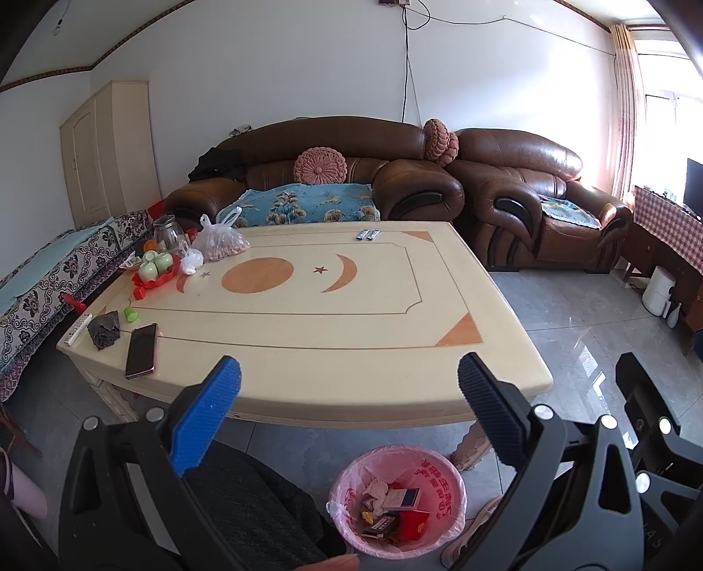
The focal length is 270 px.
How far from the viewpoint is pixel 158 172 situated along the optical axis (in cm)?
215.5

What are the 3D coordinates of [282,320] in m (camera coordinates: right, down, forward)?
(-0.144, 0.080, 0.552)

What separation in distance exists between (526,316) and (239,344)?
132.7 cm

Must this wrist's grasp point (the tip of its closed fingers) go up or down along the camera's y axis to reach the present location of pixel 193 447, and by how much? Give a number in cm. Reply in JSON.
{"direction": "down", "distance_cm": 2.1}

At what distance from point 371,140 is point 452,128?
2.461 feet

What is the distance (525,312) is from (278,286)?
4.102 ft

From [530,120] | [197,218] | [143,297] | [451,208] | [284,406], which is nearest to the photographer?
[284,406]

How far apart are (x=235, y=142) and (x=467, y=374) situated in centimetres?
229.2

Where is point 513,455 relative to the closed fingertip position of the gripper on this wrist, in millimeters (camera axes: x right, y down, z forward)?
(53, 22, -68)

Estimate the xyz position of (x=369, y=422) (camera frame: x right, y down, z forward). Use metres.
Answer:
(0.030, 0.229, 0.398)

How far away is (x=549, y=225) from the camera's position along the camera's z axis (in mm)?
1283

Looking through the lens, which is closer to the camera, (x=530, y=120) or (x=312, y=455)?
(x=312, y=455)

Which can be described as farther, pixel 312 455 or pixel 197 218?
pixel 197 218

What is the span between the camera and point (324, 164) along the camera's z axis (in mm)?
1702

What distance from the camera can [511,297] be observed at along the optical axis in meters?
1.331

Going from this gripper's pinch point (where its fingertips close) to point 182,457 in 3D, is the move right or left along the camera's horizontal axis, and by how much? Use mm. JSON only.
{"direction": "left", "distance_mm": 53}

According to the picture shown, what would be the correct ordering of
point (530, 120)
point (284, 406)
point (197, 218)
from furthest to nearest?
point (530, 120) → point (197, 218) → point (284, 406)

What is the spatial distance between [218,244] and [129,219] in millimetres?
1429

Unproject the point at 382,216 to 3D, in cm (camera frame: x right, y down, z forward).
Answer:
(17.1, -35.3, 142.5)

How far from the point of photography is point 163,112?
180.3 cm

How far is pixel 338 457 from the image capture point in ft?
2.318

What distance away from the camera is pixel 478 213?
137.0 centimetres

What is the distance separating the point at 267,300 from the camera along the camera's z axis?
2.019ft

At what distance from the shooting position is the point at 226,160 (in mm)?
1719

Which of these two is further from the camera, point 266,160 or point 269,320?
point 266,160

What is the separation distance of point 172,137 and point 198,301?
2428 mm

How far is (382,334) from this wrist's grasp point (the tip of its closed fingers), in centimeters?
38.6
